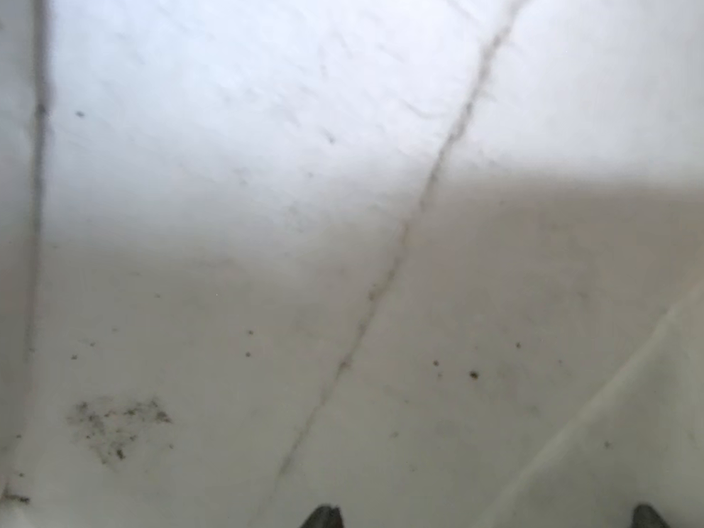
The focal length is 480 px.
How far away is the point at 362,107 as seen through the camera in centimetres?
10.4

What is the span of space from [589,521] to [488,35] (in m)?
0.095

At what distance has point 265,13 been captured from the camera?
0.345ft

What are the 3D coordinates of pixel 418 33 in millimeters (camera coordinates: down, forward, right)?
(-42, 94, 14)

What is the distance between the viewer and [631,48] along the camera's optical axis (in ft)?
0.254

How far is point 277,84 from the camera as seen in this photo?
11.1cm

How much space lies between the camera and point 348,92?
0.104 m

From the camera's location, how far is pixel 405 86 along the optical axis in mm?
98

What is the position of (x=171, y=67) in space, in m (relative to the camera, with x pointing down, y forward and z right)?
(-0.040, 0.118, -0.037)

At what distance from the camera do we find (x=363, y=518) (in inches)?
4.91

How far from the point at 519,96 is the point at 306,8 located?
0.046 meters

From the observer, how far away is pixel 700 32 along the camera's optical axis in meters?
0.072

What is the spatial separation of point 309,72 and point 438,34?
0.095 feet

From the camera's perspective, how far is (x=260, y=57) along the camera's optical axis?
109 millimetres

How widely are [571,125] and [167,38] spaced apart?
87 mm

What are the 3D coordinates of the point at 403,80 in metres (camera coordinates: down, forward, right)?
(-0.035, 0.098, 0.011)
